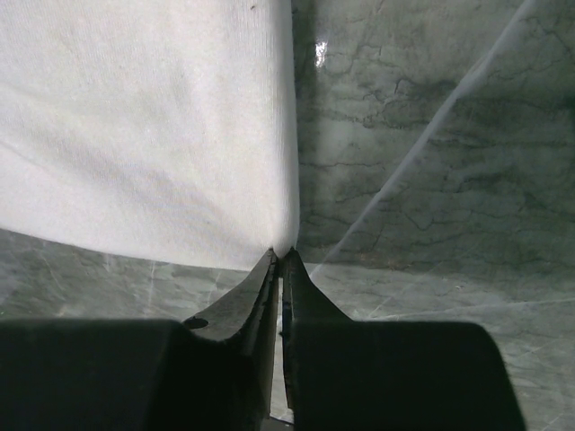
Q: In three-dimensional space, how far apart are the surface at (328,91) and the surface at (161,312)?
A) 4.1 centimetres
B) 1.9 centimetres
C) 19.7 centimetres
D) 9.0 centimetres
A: C) 19.7 centimetres
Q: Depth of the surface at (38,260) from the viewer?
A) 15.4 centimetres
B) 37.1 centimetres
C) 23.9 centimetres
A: C) 23.9 centimetres
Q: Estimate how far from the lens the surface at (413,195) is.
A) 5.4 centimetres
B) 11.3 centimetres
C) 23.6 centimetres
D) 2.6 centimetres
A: B) 11.3 centimetres
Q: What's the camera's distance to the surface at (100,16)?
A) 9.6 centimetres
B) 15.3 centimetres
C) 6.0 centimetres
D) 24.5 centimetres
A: A) 9.6 centimetres
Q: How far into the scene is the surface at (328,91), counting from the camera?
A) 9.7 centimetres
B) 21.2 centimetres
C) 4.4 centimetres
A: A) 9.7 centimetres
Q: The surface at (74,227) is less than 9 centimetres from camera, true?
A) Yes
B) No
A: B) No
